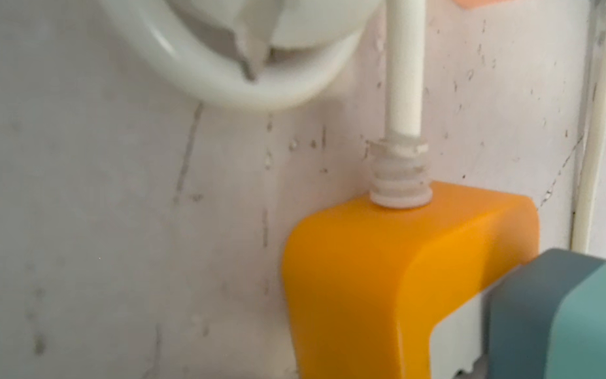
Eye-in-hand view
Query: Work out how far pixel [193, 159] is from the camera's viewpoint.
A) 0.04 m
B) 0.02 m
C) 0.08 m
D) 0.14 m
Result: C) 0.08 m
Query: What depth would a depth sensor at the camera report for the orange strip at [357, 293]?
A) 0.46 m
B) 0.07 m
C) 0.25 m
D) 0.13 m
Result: B) 0.07 m
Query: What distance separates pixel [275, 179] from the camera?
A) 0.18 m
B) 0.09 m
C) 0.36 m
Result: B) 0.09 m
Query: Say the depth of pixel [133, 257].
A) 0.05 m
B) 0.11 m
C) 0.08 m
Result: C) 0.08 m
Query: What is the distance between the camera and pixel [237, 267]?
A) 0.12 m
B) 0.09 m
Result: B) 0.09 m
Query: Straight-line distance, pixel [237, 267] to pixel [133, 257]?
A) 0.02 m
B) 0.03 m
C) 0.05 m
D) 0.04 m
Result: A) 0.02 m
